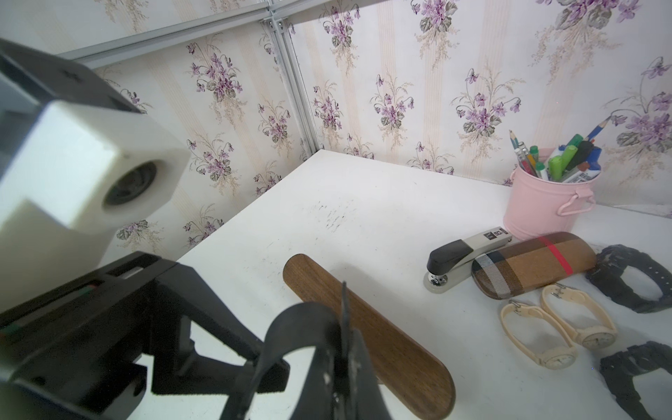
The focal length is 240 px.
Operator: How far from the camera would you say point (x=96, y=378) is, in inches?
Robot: Somewhere near 4.1 in.
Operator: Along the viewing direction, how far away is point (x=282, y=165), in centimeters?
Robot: 80.9 cm, roughly.
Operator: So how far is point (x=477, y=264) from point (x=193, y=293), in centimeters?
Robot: My estimate is 36.2 cm.
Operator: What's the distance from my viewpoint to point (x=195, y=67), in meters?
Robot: Looks like 0.557 m.
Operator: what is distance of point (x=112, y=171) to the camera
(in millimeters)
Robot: Estimated at 63 mm.
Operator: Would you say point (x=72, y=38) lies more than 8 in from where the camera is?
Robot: Yep
